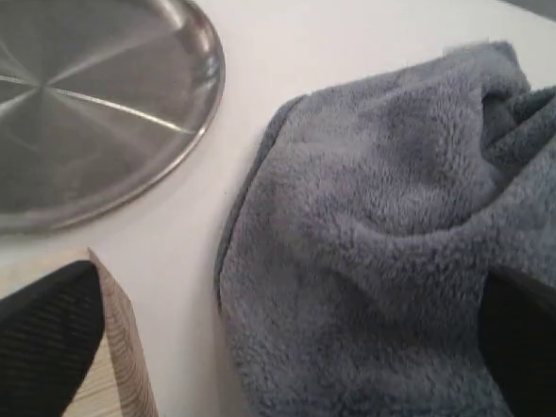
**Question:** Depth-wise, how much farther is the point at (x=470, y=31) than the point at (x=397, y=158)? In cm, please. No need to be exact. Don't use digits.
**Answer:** Eighteen centimetres

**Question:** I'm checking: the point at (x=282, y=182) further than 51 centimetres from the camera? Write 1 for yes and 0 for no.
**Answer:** 0

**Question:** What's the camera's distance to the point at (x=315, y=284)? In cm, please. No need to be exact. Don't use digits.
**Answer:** Twenty-two centimetres

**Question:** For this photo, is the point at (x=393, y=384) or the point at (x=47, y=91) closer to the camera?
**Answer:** The point at (x=393, y=384)

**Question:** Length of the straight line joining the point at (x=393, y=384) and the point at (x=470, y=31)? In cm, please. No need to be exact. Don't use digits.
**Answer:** Thirty-five centimetres

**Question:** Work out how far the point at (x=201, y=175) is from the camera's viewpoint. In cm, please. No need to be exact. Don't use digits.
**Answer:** Thirty-two centimetres

